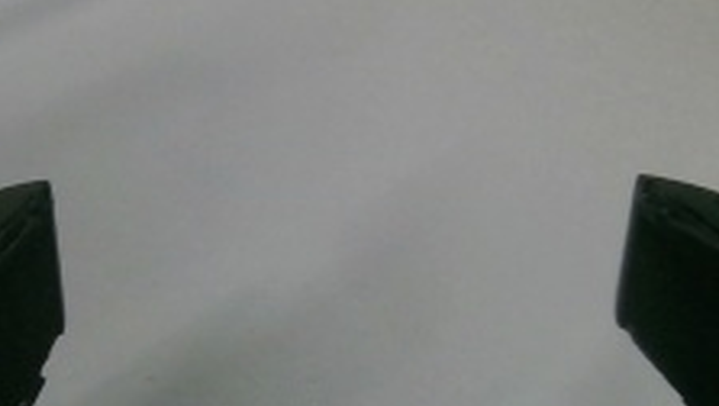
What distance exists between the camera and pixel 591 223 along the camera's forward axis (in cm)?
16.7

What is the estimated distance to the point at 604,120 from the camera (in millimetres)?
186

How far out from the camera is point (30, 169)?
5.72 inches

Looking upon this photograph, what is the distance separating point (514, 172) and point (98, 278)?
9.8 cm

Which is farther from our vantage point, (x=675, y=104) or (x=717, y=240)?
(x=675, y=104)

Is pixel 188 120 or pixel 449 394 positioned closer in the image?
pixel 449 394

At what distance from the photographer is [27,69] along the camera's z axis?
0.525 feet

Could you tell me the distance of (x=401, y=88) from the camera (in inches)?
7.06

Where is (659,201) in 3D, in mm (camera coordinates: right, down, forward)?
(36, 0, 91)

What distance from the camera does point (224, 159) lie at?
0.515 ft

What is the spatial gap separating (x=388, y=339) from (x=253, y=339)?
27 millimetres

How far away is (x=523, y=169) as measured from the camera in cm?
17.2

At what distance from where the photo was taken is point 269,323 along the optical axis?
13.8cm

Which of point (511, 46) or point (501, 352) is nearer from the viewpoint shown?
point (501, 352)

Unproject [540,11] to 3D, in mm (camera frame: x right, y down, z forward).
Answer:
(51, -55, 205)

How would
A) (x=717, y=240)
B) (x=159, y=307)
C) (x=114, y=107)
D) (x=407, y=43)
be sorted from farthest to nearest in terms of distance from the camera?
(x=407, y=43) → (x=114, y=107) → (x=159, y=307) → (x=717, y=240)

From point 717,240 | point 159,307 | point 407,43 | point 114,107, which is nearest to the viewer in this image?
point 717,240

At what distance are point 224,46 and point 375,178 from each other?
54mm

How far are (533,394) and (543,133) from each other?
6.7 centimetres

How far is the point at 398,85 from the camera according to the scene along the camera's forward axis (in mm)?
179

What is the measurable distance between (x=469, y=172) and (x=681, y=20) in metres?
0.094

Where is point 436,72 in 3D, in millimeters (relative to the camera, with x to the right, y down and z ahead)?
(19, -34, 184)
